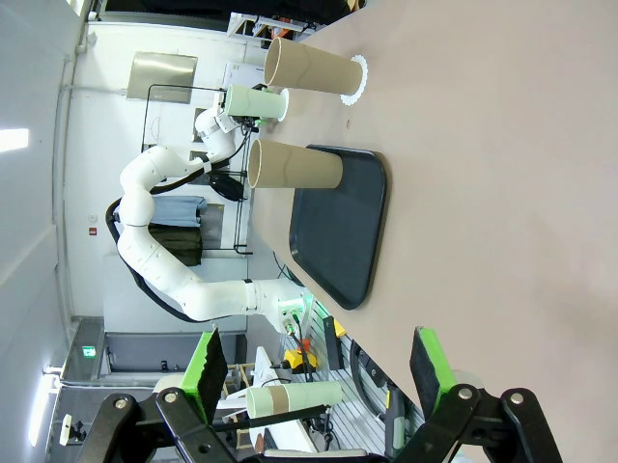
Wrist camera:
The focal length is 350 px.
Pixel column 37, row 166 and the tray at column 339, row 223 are 3.60 m apart.
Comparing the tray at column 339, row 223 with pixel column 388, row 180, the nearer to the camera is pixel column 388, row 180.
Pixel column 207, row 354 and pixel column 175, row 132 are 4.31 m apart.
